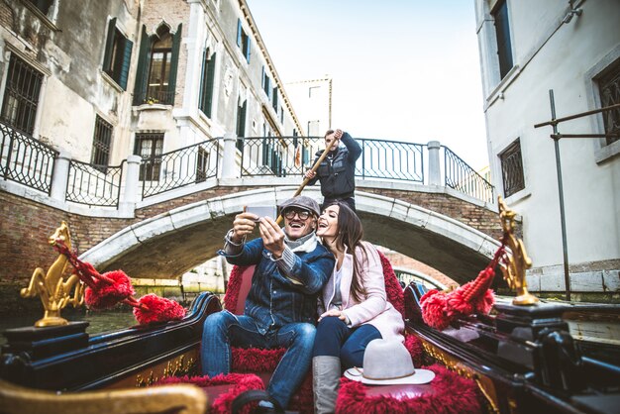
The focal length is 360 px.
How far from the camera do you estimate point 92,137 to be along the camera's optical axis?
7648mm

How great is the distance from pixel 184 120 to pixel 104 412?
8905 mm

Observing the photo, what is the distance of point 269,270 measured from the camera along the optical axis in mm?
1596

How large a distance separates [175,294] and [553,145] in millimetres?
7582

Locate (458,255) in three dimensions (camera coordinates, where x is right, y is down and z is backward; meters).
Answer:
(2.74, 0.89, -6.71)

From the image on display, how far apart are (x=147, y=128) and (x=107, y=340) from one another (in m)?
8.55

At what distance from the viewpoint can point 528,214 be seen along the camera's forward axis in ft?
17.5

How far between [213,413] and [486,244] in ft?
18.8

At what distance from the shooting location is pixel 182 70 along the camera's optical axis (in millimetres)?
8977

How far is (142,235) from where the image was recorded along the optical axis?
6.07m

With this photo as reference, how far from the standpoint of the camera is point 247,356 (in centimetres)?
144

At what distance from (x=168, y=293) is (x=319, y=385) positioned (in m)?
7.48

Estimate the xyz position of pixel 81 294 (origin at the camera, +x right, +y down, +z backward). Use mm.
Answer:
(-686, 263, -1091)

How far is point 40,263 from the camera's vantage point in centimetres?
518

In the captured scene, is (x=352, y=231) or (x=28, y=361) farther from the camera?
(x=352, y=231)

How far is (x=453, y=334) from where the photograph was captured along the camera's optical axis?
4.04ft

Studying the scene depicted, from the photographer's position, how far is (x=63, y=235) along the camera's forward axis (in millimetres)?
1010

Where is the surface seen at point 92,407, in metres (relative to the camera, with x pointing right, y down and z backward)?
(-0.28, 0.25, -0.46)

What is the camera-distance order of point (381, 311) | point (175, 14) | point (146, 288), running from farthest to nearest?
point (175, 14) → point (146, 288) → point (381, 311)

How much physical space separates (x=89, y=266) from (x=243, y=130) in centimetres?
1128

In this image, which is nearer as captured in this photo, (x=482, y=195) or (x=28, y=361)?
(x=28, y=361)

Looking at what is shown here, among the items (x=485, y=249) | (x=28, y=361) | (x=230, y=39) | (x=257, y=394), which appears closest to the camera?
(x=28, y=361)

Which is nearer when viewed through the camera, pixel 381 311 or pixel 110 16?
pixel 381 311
